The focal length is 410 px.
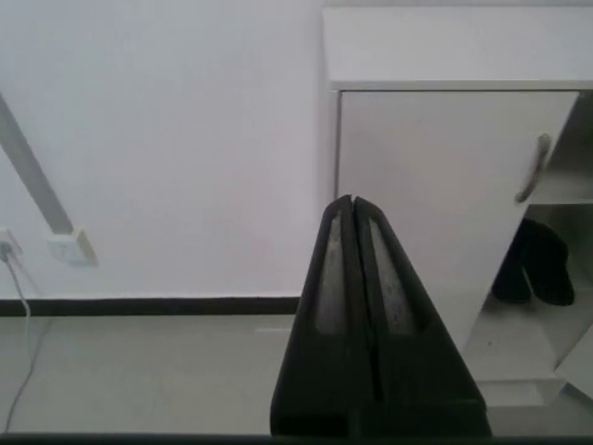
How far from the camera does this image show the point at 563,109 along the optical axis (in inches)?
14.33

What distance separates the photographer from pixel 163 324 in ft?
3.206

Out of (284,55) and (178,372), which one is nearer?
(284,55)

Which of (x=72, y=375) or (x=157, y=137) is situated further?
(x=72, y=375)

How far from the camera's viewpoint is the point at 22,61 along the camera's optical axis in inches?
23.88

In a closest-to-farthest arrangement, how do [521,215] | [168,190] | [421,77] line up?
[421,77], [521,215], [168,190]

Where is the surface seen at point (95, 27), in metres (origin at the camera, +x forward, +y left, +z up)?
(0.573, 0.274, 0.267)

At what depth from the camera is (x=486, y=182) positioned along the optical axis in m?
0.418

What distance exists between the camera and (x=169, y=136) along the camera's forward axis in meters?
0.680

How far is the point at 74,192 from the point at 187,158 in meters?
0.230

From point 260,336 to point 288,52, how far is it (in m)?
0.628

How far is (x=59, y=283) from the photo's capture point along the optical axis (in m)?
0.939

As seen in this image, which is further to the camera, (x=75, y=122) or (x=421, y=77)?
(x=75, y=122)

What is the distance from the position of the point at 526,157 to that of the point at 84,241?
2.615 feet

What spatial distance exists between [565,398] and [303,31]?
0.888m

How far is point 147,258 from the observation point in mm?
878

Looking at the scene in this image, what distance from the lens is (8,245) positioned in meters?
0.862

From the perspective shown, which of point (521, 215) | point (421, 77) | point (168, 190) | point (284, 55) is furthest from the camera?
point (168, 190)

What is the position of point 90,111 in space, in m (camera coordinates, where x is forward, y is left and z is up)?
(0.655, 0.321, 0.173)

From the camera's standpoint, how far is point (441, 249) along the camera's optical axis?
48.5 cm

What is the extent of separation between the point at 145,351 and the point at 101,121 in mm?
527

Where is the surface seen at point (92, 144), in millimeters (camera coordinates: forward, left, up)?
(693, 338, 130)

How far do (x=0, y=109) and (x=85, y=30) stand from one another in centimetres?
20.3
